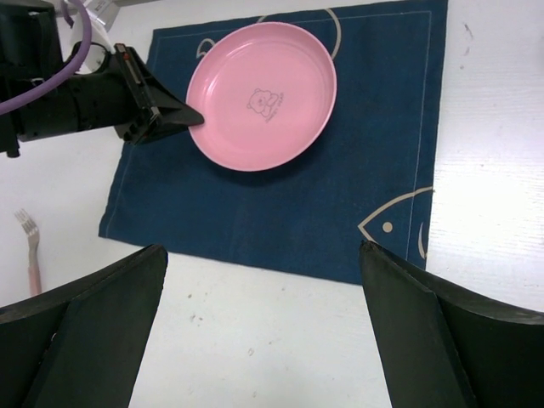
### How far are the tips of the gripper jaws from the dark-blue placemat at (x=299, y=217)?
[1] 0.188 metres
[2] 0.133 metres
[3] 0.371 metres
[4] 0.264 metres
[4]

